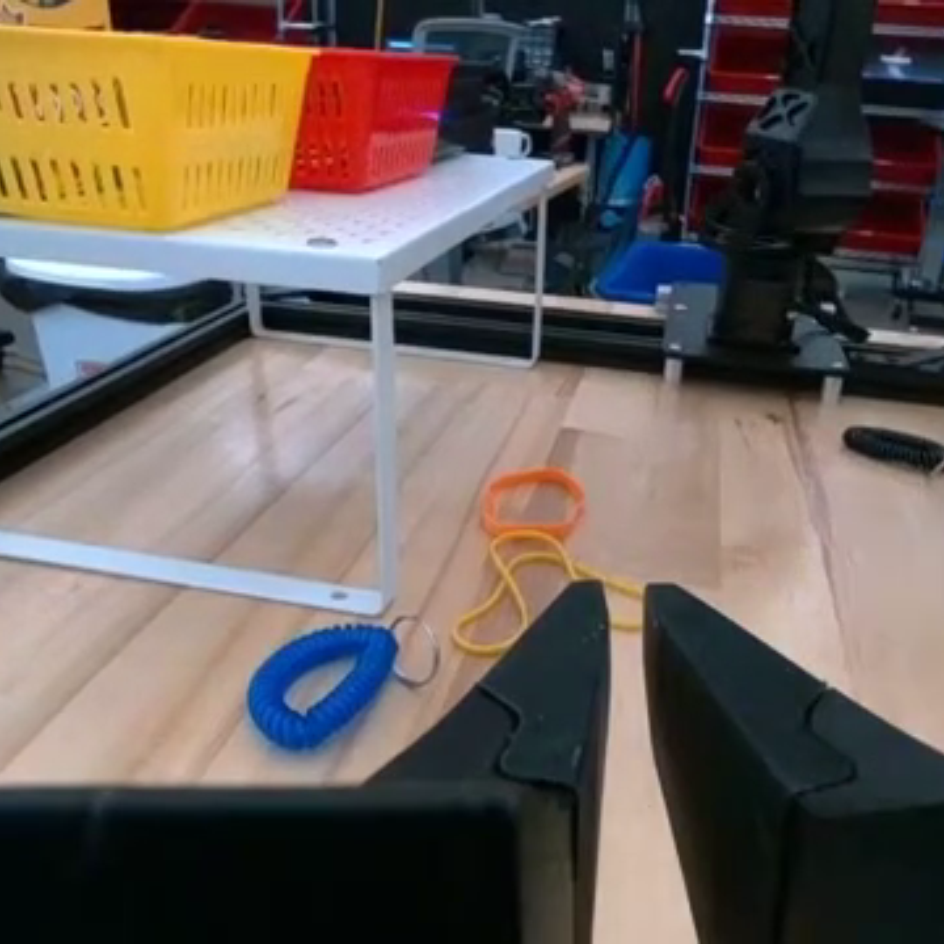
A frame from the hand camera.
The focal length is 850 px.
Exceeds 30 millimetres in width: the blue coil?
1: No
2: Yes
2: Yes
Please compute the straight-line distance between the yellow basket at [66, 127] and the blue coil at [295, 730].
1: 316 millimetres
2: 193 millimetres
2: 193 millimetres
